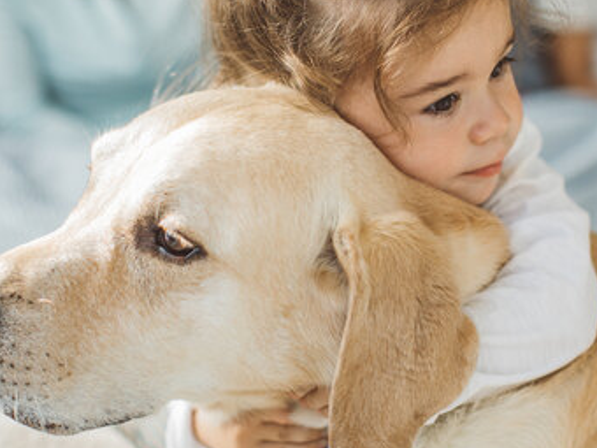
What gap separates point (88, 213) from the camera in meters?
1.20

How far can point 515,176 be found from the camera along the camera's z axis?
1438 mm

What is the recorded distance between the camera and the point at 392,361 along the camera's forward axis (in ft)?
3.41

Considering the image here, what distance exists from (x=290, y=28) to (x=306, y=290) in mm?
440

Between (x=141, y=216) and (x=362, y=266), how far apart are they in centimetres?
29

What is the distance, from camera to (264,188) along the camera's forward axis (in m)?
1.13

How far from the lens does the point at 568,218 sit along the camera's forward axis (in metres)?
1.28

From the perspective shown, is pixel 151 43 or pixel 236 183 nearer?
pixel 236 183

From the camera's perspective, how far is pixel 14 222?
7.83ft

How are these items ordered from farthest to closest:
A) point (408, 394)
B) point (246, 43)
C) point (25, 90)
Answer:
point (25, 90) → point (246, 43) → point (408, 394)

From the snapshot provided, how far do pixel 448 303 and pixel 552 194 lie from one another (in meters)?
0.40

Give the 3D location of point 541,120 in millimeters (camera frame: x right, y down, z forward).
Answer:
(789, -336, 2933)

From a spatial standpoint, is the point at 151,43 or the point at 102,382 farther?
the point at 151,43

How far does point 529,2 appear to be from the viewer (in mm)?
1707

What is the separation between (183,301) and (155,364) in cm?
8

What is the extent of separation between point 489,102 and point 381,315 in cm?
47

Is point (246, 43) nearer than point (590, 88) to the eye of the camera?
Yes

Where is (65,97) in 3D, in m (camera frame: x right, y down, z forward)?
(-0.89, -0.48, 3.48)

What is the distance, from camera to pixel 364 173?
1176 millimetres

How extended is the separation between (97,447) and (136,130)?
25.1 inches

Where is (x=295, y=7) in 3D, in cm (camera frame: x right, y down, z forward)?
(0, -33, 138)

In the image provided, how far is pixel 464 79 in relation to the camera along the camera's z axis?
1.33 m

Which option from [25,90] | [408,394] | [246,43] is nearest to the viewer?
[408,394]
